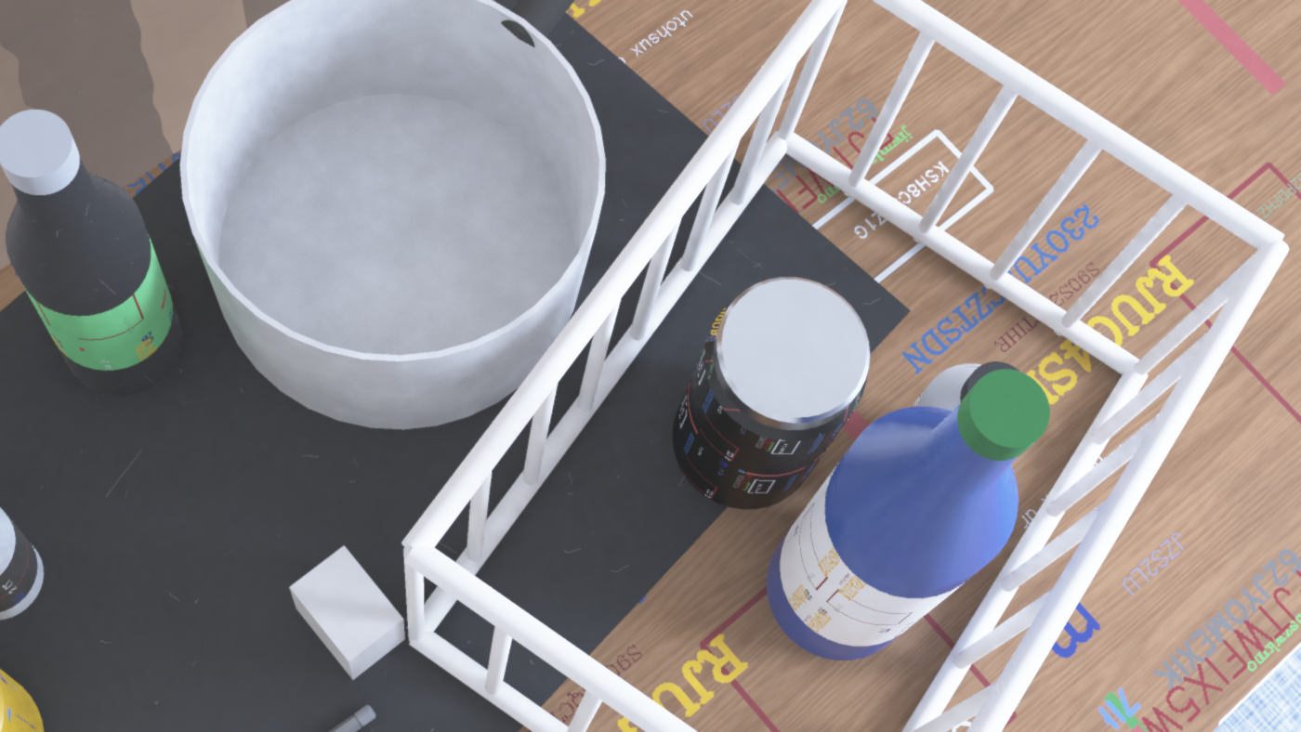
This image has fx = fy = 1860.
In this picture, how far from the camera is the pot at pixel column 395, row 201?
About 99.8 centimeters.
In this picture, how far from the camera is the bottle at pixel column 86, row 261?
About 80.6 centimeters.
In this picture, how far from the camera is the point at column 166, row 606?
About 91.8 centimeters.
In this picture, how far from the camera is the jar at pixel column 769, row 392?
About 83.2 centimeters.
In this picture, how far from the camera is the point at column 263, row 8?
About 146.9 centimeters.
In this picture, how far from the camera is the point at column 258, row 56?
About 92.1 centimeters.
